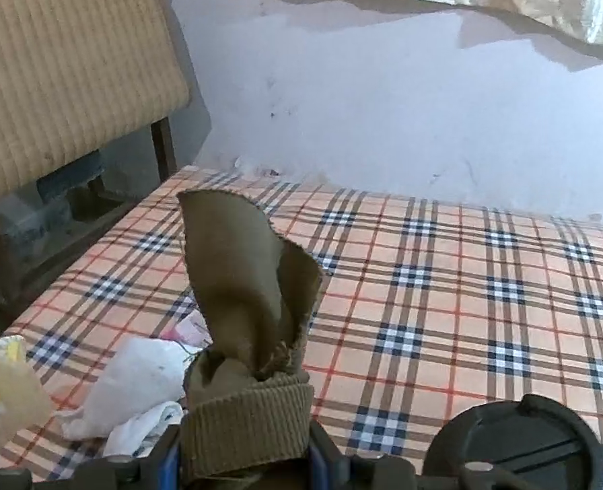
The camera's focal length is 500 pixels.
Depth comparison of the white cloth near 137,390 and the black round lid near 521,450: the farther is the white cloth.
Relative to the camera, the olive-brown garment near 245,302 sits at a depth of 0.14 m.
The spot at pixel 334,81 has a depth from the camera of 1.13 m.
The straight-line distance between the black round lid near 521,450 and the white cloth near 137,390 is 0.24 m.
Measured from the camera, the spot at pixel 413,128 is 1.11 m away.
